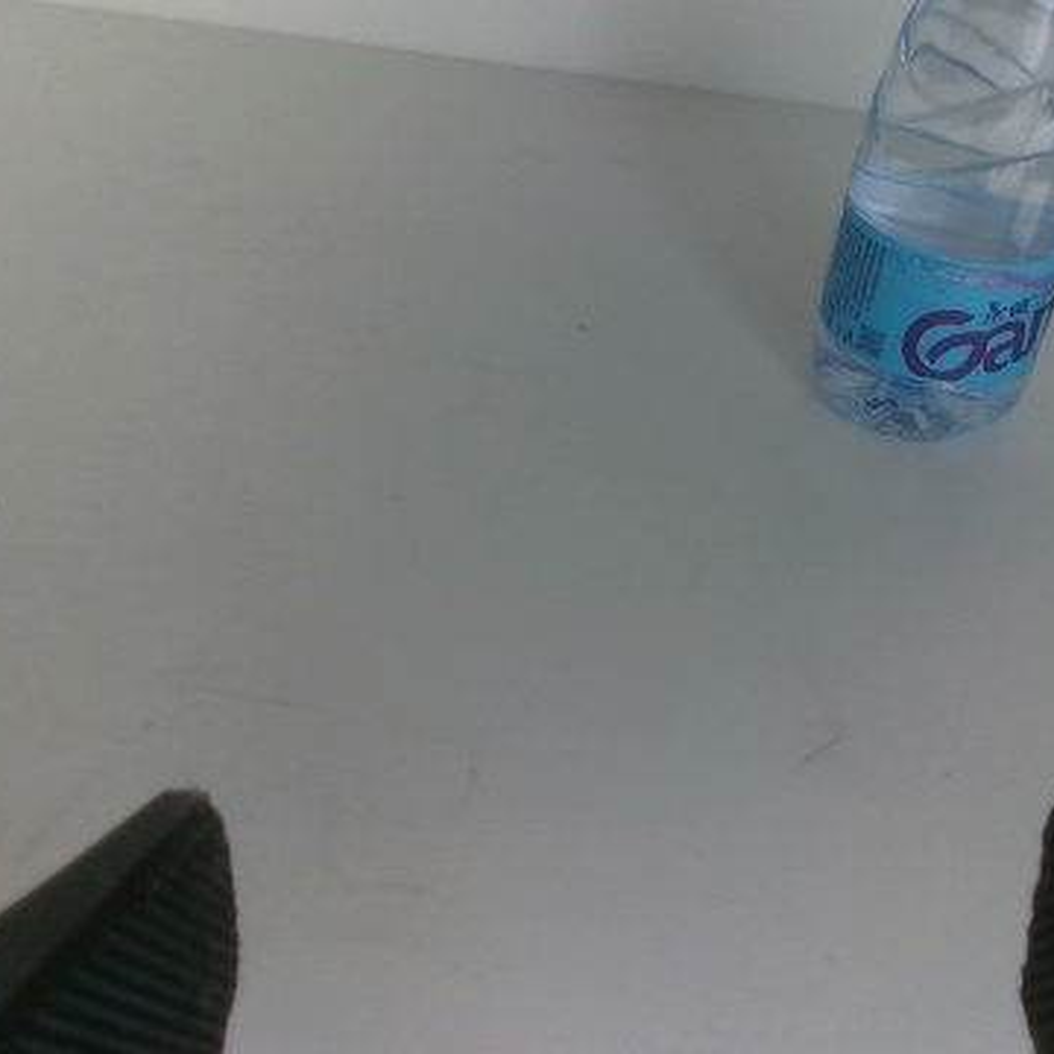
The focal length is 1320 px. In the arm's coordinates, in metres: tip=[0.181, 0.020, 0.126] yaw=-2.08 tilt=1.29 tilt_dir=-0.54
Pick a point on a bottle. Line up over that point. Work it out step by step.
Bottle: at (976, 171)
Where the gripper would land: below the picture
Gap right in the picture ~ 0.102 m
Gap up in the picture ~ 0.261 m
Picture right, in the arm's axes = (cos(yaw), sin(yaw)) = (cos(-2.08), sin(-2.08)) = (-0.487, -0.873)
Picture up, in the arm's axes = (-sin(yaw), cos(yaw)) = (0.873, -0.487)
Move = gap right * picture right + gap up * picture up = 0.102 * (-0.487, -0.873) + 0.261 * (0.873, -0.487) = (0.178, -0.216) m
Goal = tip + move = (0.181, 0.020) + (0.178, -0.216) = (0.359, -0.196) m
Distance to move = sqrt(0.178**2 + (-0.216)**2) = 0.280 m
Lined up already (within 0.02 m)? 0.280 >= 0.02, so no
